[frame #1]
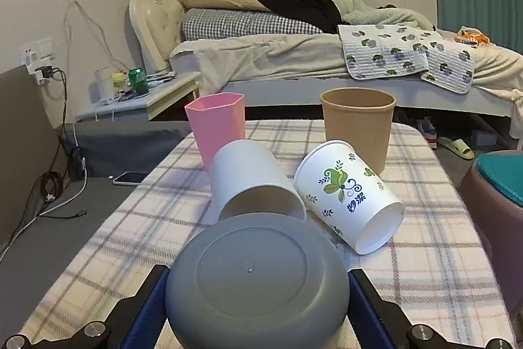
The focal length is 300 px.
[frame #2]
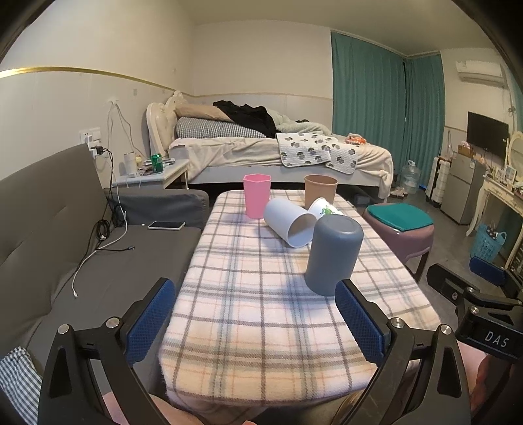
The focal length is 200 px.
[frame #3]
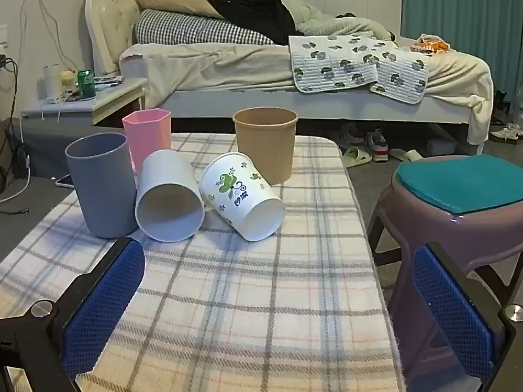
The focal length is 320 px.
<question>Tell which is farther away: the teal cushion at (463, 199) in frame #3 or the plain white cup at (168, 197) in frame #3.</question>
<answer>the teal cushion</answer>
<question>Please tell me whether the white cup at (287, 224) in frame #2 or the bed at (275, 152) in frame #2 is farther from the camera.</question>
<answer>the bed</answer>
